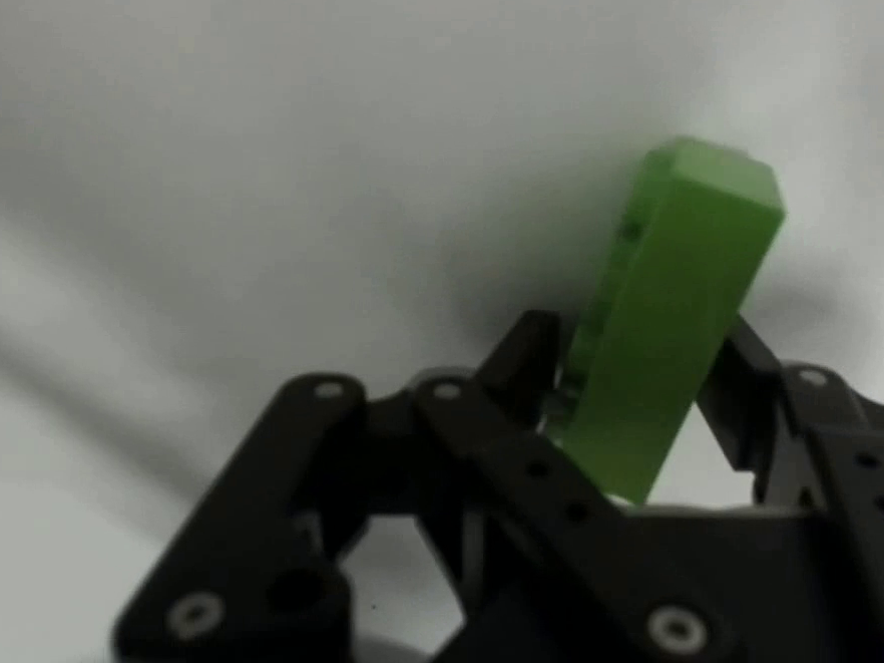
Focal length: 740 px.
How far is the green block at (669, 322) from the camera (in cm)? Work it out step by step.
Real size ≈ 2.5 cm
Edges: (595, 287), (719, 346)
Size in pixels = √((719 − 595)² + (346 − 287)²) = 137 px
Depth = focal length × real size ÷ size in pixels = 740 × 2.5 ÷ 137 = 13.5 cm
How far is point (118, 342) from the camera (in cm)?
13.0
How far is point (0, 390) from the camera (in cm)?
12.9
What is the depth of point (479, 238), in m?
0.14
